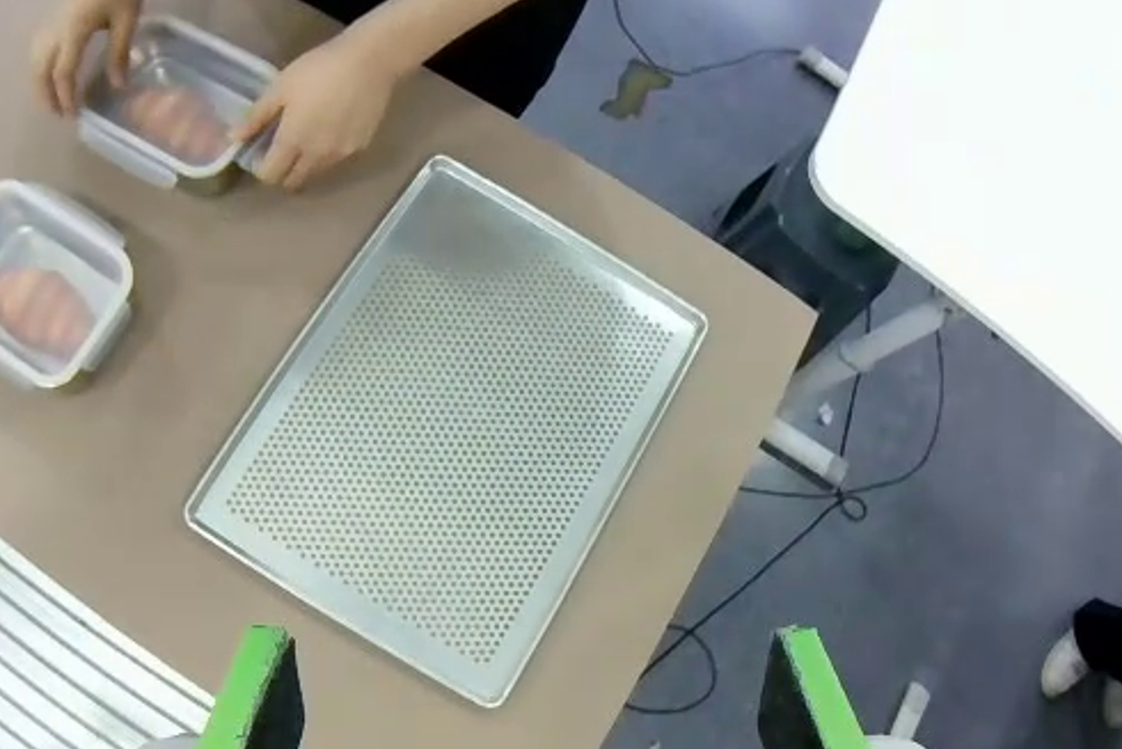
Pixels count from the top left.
**Suppose the right arm holds the container near <26, 232> and the left arm holds the croissant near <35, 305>, each across its width. Which arm has its fingers farther apart, right arm or left arm?
[A] right arm
[B] left arm**
A

**Which would be less likely to stick out past the edges of a small coaster if placed on it, the container near <26, 232> or the croissant?
[A] the croissant
[B] the container**
A

**Want the croissant closer to the image centre? Push it from which side, right or left?
[A] right
[B] left**
B

